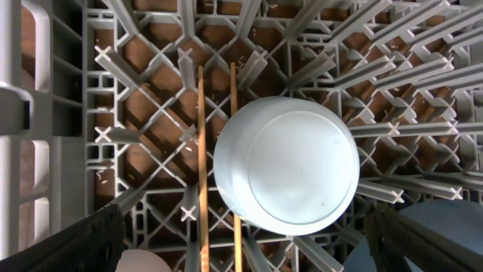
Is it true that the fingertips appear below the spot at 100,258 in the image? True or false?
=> false
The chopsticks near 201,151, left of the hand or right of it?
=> left
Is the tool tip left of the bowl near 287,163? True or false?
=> true
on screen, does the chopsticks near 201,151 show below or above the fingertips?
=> above
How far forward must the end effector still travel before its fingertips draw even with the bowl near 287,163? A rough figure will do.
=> 3 in
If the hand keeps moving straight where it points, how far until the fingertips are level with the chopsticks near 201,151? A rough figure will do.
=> 5 in
